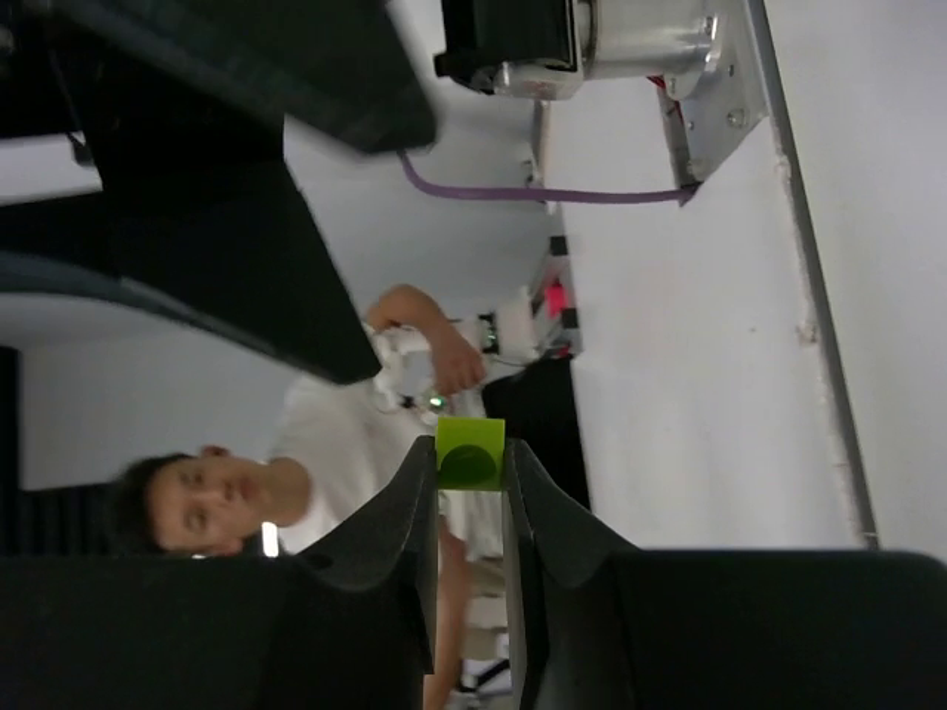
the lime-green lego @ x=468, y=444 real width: 0.6 inches
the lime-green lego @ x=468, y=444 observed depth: 5.2 inches
